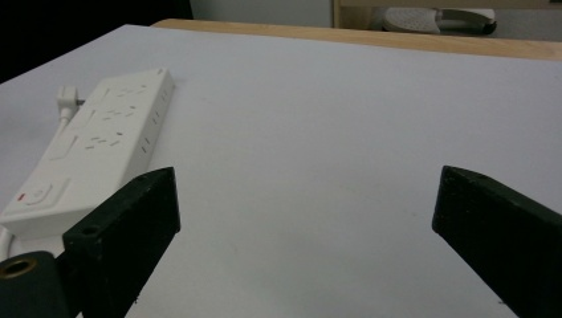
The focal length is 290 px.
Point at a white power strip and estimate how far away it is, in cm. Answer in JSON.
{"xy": [98, 155], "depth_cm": 24.2}
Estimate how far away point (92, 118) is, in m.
0.288
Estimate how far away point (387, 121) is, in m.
0.260
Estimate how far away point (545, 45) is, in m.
0.359
